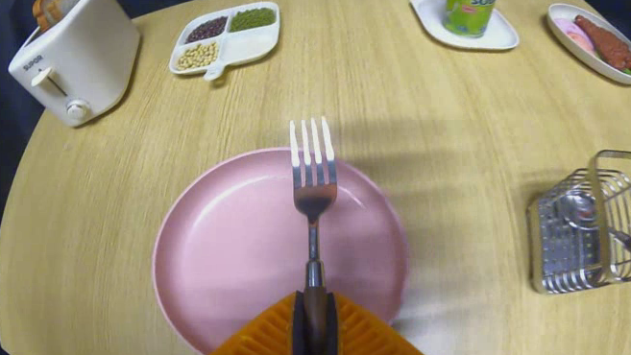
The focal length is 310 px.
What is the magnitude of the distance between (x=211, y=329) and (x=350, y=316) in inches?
6.35

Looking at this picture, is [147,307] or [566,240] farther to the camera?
[147,307]

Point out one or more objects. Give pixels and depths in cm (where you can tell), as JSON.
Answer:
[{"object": "pink plate", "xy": [231, 245], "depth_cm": 25.5}, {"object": "white toaster", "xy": [78, 58], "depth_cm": 27.5}, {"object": "wire cutlery holder", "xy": [597, 225]}, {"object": "fork", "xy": [313, 183]}, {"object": "round wooden table", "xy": [424, 100], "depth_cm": 30.4}, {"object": "small white tray", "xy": [498, 37], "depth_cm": 33.3}]

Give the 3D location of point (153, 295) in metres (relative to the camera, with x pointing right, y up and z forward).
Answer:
(-0.149, -0.125, 0.244)

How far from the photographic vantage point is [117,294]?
247mm

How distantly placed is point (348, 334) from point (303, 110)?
0.866ft

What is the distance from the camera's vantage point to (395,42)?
356 mm

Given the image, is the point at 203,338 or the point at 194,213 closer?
the point at 203,338

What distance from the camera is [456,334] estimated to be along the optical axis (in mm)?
199

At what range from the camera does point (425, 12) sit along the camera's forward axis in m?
0.376

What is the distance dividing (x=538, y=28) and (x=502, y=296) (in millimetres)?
440

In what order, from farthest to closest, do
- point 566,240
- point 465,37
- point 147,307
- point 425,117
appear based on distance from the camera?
point 465,37 → point 425,117 → point 147,307 → point 566,240

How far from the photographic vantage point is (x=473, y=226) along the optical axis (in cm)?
23.6

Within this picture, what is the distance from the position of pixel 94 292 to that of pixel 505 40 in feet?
1.975

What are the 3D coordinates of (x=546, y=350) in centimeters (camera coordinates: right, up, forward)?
(19.9, -17.4, 17.4)

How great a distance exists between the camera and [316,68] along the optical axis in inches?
13.86

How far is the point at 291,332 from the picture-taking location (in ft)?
0.346

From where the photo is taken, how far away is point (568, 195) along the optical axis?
0.199m
